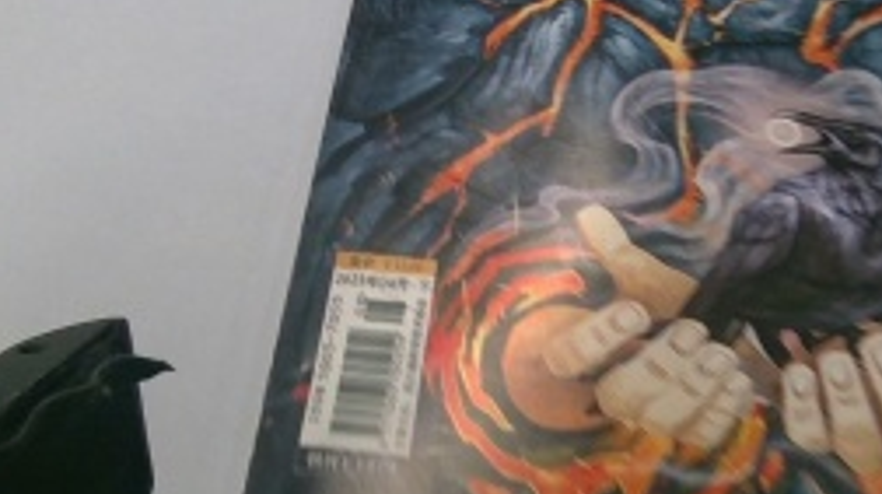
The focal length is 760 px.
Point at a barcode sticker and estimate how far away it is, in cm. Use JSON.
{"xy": [369, 355], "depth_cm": 14.5}
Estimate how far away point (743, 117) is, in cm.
15.8
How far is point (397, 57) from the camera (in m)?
0.17
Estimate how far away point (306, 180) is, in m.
0.17
